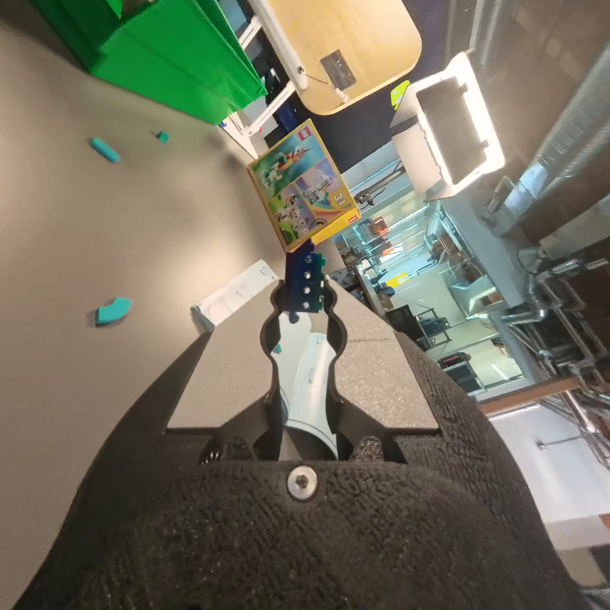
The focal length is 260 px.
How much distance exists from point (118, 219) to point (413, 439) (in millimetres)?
205

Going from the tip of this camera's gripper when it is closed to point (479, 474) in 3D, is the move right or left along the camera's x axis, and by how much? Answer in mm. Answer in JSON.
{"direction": "right", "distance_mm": 38}

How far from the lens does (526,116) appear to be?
3072 mm

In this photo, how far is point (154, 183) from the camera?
0.220 m

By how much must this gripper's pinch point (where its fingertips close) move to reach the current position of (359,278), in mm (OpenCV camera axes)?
(502, -235, 2215)

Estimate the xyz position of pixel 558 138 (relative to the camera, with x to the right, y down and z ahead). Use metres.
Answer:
(2.243, -1.471, 2.269)

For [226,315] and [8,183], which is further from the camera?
[226,315]

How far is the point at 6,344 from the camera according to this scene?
0.317 ft

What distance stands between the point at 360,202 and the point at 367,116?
148.1 cm

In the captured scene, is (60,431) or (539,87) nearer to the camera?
(60,431)

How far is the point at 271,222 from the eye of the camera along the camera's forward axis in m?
0.465

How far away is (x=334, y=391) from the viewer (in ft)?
0.240

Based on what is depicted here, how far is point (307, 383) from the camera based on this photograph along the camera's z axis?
0.273 meters

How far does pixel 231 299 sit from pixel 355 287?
2.526m

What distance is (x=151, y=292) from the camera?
16.5 centimetres

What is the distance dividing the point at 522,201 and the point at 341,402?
435.0cm

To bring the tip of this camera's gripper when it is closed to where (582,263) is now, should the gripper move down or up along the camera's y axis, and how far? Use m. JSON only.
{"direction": "up", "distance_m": 0.471}

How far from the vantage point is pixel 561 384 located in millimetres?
3887

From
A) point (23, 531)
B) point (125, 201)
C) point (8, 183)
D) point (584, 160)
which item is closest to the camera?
point (23, 531)

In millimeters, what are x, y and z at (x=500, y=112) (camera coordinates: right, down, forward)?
(2524, -2479, 3298)

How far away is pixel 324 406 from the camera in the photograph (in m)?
0.257

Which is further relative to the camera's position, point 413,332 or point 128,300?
point 413,332

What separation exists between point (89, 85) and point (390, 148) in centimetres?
531.0

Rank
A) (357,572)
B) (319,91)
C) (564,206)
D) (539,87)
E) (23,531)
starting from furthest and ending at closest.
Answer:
(564,206), (539,87), (319,91), (23,531), (357,572)

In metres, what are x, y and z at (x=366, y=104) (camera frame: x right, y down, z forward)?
(0.418, -1.361, 1.739)

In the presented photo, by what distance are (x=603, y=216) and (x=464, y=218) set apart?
7.880ft

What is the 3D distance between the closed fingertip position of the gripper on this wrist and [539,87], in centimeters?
425.5
